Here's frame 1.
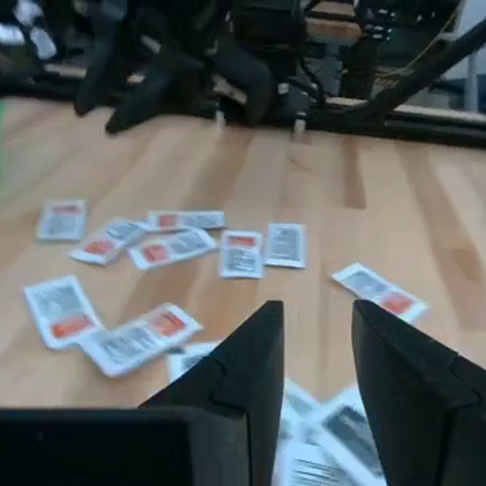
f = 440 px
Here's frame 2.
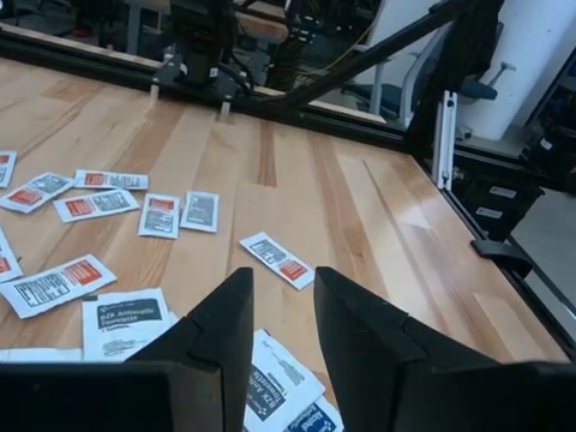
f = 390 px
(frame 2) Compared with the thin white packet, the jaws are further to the right in the image.
